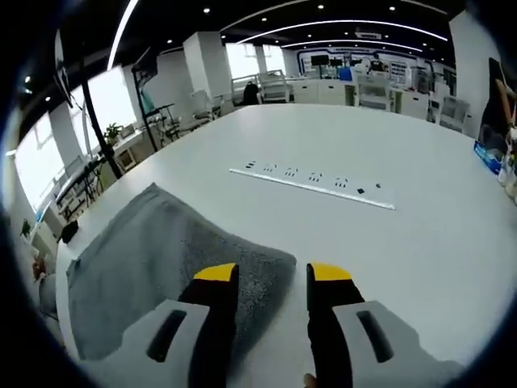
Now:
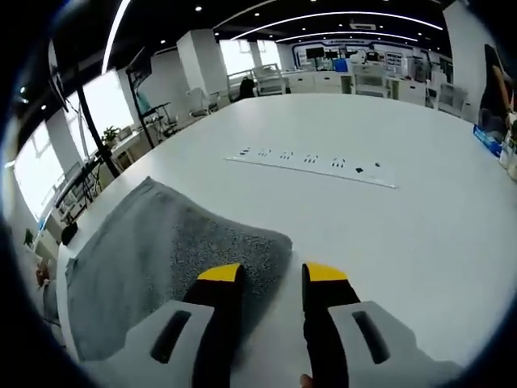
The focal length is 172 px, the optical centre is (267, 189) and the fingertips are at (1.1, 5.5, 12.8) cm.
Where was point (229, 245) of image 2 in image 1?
[237, 260]
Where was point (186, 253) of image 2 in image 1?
[195, 266]
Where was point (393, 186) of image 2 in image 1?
[393, 207]
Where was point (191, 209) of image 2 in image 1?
[199, 224]
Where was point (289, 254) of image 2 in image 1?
[293, 271]
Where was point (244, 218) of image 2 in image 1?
[251, 236]
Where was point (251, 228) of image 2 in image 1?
[258, 246]
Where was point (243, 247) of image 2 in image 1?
[251, 264]
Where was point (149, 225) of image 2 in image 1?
[155, 235]
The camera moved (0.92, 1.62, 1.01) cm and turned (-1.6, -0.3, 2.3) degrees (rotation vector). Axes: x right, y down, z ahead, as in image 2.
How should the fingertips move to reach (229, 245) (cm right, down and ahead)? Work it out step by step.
Same point in image 1: (237, 260)
Lens distortion: small
Without the rotation = (237, 260) rotated by (1.6, 0.3, -2.3) degrees = (241, 255)
Shift in x = 241 - 229 = 12 px
Pixels from centre = 241 - 267 = -26 px
Depth = (focal length * move right - pixels from centre * move ahead) / shift = (172 * 0.92 - (-26) * 1.01) / 12 = (158.24 - (-26.26)) / 12 = 184.5 / 12 = 15.4 cm
Right of the camera ≈ -3.6 cm
Down from the camera ≈ 5.3 cm
From the fingertips = (right, down, depth) - fingertips = (-3.6, 5.3, 15.4) - (1.1, 5.5, 12.8) = (-4.7, -0.2, 2.6) cm
Between the fingers? no
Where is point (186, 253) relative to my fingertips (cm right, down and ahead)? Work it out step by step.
Same point in image 1: (195, 266)
Lens distortion: large, but it mostly cancels out here
Without the rotation = (195, 266) rotated by (1.6, 0.3, -2.3) degrees = (200, 263)
Shift in x = 200 - 186 = 14 px
Pixels from centre = 200 - 267 = -67 px
Depth = (focal length * move right - pixels from centre * move ahead) / shift = (172 * 0.92 - (-67) * 1.01) / 14 = (158.24 - (-67.67)) / 14 = 225.91 / 14 = 16.1 cm
Right of the camera ≈ -8.8 cm
Down from the camera ≈ 7.0 cm
From the fingertips = (right, down, depth) - fingertips = (-8.8, 7.0, 16.1) - (1.1, 5.5, 12.8) = (-9.9, 1.5, 3.3) cm
Between the fingers? no
